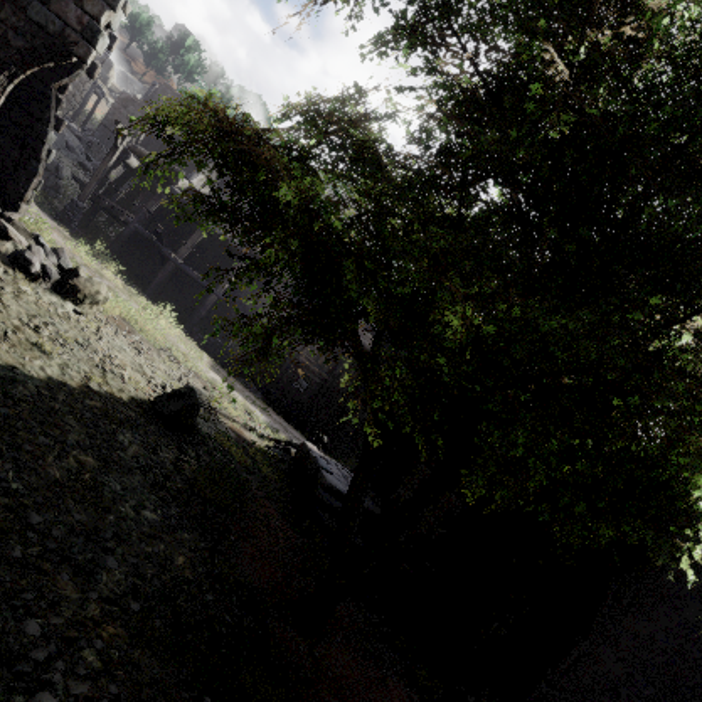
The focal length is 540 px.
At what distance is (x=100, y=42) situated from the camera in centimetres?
1174

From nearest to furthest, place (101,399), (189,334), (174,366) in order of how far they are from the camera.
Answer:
(101,399), (174,366), (189,334)

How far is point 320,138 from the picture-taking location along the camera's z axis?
30.4 ft

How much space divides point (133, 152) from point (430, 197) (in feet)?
67.5

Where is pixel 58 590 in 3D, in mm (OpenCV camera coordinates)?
(-3181, 2589, 5263)

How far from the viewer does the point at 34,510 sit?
19.9ft

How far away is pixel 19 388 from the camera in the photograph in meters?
8.24

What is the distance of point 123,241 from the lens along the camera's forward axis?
2419cm

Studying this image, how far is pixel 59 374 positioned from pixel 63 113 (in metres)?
28.1

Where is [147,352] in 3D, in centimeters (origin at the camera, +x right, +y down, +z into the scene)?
(-603, 11, 1545)

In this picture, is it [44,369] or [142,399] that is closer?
[44,369]

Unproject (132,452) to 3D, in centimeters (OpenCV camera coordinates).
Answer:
(-400, 185, 929)

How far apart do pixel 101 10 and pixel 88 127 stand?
58.8 meters

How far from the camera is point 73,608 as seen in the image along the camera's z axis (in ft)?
17.0

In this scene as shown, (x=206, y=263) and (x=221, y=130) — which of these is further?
(x=206, y=263)

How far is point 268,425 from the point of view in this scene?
795 inches

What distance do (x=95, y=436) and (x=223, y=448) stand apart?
15.9ft

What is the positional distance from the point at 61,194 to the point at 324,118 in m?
24.9

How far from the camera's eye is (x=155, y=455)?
32.5 feet

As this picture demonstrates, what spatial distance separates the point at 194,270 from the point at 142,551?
66.6 feet

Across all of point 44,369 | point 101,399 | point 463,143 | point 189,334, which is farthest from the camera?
point 189,334

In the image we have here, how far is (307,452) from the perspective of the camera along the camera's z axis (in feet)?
55.2

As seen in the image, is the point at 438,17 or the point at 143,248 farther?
the point at 143,248
